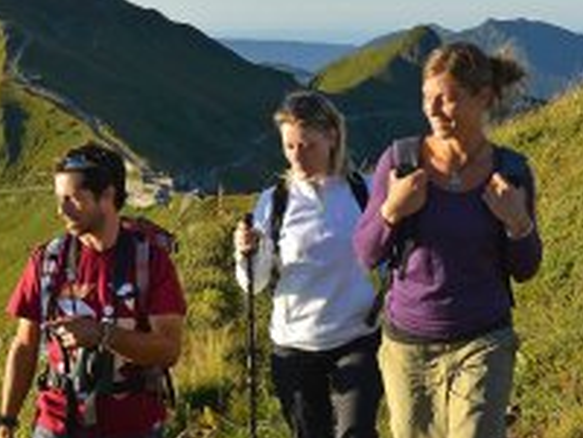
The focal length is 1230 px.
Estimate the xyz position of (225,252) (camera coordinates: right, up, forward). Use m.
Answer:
(-0.94, -0.50, 18.41)

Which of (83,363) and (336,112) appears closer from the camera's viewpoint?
(83,363)

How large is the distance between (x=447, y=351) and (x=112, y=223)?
178 centimetres

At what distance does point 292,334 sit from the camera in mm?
6700

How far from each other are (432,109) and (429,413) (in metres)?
1.39

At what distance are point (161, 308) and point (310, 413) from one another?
124 centimetres

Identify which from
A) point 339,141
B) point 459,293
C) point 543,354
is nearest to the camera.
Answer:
point 459,293

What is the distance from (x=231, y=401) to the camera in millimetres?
9695

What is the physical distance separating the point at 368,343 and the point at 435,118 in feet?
5.43

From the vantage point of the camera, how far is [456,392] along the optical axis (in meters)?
5.45

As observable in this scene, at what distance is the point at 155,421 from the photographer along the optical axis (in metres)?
6.17

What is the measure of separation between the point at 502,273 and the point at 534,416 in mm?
2607

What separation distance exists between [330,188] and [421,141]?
1289 millimetres

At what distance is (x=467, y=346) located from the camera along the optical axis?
5.46m

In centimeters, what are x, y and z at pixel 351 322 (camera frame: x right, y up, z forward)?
(33, -56, 659)

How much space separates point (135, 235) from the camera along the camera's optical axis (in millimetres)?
6165

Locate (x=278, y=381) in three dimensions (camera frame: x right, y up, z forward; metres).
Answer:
(-0.06, -0.91, 6.94)

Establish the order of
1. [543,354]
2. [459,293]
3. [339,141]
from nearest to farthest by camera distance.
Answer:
1. [459,293]
2. [339,141]
3. [543,354]

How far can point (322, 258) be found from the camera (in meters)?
6.65

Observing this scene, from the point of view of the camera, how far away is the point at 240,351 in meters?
11.2

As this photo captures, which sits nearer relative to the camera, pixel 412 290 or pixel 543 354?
pixel 412 290

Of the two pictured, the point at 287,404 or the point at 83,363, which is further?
the point at 287,404

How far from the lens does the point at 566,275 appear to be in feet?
36.7
